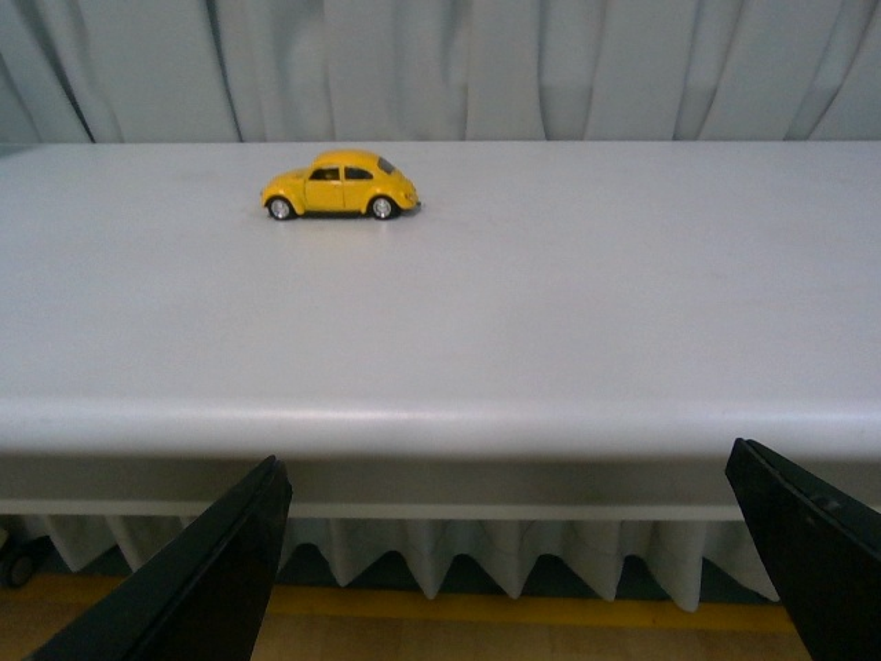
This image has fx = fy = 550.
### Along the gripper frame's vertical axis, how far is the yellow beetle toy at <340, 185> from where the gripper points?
down 39 millimetres

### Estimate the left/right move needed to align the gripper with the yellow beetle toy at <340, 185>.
left 86 millimetres

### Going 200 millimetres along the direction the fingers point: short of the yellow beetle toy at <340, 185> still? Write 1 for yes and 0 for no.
1

